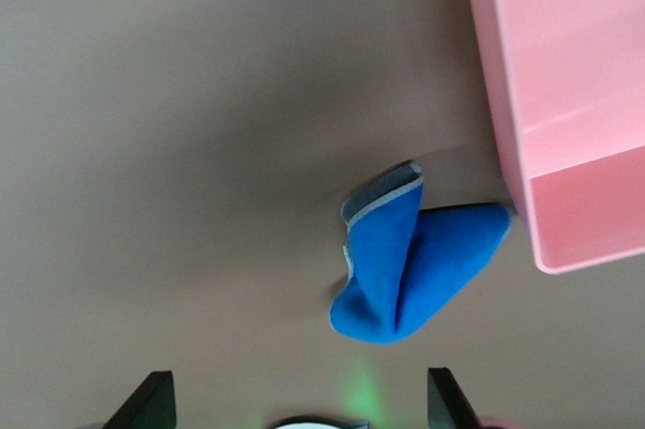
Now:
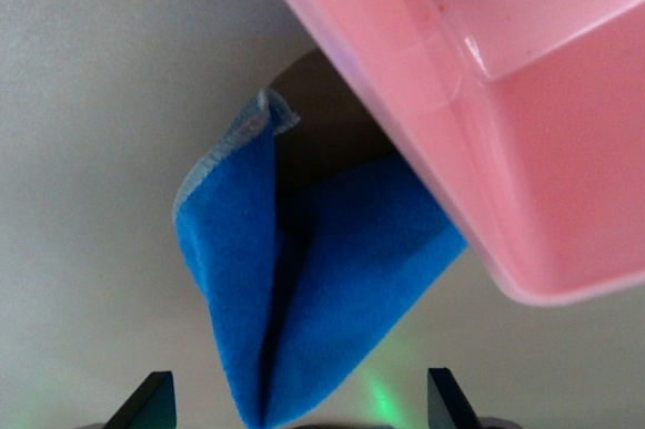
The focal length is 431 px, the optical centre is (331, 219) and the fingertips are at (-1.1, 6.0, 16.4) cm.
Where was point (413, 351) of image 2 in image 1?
[416, 351]
